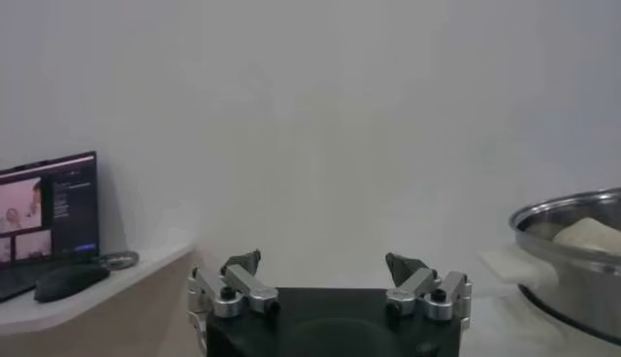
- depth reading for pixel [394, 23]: 66.6 centimetres
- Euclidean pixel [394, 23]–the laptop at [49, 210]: 90.7 centimetres
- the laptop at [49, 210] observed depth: 76.7 centimetres
